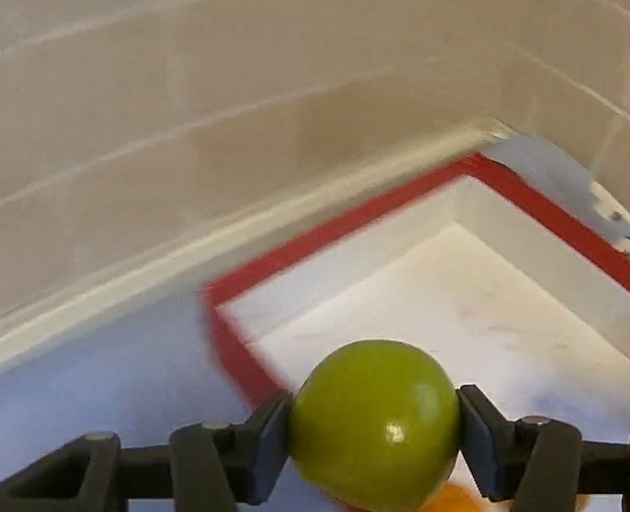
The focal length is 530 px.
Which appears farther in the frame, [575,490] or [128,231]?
[128,231]

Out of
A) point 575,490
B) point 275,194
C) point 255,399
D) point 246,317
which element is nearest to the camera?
point 575,490

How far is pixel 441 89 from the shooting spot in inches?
15.76

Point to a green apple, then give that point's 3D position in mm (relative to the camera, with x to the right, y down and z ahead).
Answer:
(374,426), at (14, 40, 121)

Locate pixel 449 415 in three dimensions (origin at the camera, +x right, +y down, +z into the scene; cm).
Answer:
(3.3, 4.0, 12.6)

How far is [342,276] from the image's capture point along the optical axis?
0.34 metres

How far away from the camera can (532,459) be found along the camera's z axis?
3.40 inches

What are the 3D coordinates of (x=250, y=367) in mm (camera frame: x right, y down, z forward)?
(-31, 53, 250)

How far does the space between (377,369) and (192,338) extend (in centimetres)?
20.1

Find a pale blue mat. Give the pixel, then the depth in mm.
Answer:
(37, 401), 267 mm

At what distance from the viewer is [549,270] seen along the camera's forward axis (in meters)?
0.35

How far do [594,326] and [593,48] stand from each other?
0.702ft

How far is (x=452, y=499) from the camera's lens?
0.22 metres

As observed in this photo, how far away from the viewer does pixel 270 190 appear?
35.6cm

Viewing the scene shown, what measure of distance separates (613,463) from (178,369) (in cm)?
25.3

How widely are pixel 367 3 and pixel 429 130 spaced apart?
150 mm

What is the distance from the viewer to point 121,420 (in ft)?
0.89

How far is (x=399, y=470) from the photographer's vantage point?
0.390 ft

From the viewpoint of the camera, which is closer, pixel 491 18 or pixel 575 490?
pixel 575 490
